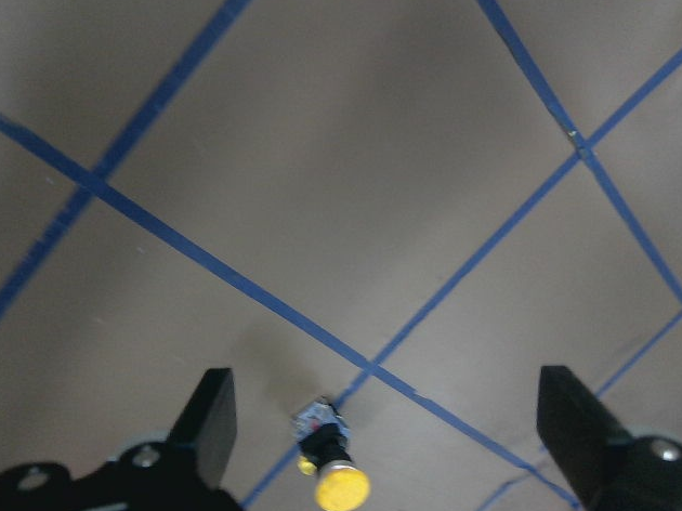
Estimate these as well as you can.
**Question:** Give the depth of the spot at pixel (199, 22) relative to the camera.
**Answer:** 26.7 centimetres

**Question:** What's the depth of the spot at pixel (282, 293) in this frame?
**Answer:** 35.5 centimetres

**Question:** depth of the spot at pixel (280, 241)
**Answer:** 33.8 centimetres

**Question:** Estimate the distance that separates the spot at pixel (282, 293) and the spot at pixel (199, 22).
**Answer:** 17.7 centimetres

